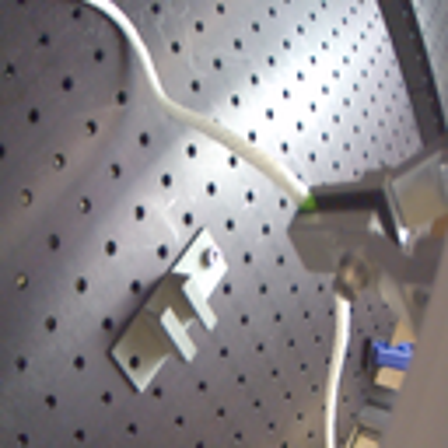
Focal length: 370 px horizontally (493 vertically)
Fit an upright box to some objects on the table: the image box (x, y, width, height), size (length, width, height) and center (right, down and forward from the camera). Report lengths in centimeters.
- metal bracket: [112, 231, 116, 161]; [9.0, 3.1, 2.9]; [-2.7, 4.2, 22.7] cm

